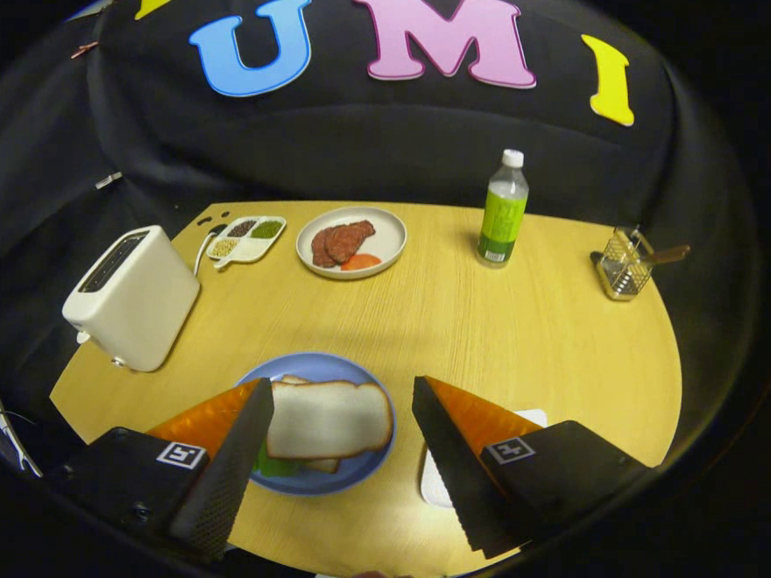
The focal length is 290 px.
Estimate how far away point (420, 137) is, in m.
0.540
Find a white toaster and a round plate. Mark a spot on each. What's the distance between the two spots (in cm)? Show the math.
White toaster: at (129, 303), depth: about 30.5 cm
Round plate: at (385, 243), depth: about 51.8 cm
Difference across the image: about 38.1 cm
Depth difference = 51.8 - 30.5 = 21.3 cm
Distance = sqrt(difference across the image^2 + depth difference^2) = sqrt(38.1^2 + 21.3^2) = 43.6 cm
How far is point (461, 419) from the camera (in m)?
0.095
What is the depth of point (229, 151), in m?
0.668
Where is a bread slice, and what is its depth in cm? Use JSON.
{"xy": [331, 419], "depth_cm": 26.3}
